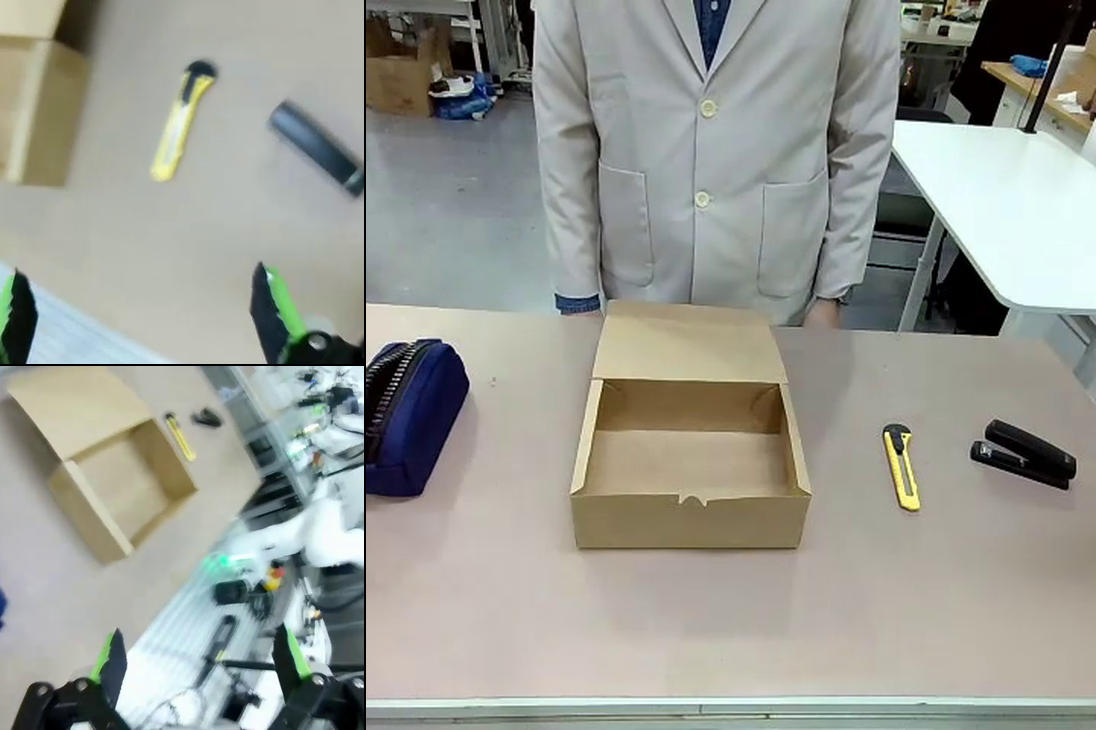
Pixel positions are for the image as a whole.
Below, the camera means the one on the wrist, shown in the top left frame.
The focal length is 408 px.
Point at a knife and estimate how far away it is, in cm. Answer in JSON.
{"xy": [180, 121], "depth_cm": 46.9}
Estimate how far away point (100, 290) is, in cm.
51.7
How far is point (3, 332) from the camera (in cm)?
10.3
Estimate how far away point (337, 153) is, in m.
0.347
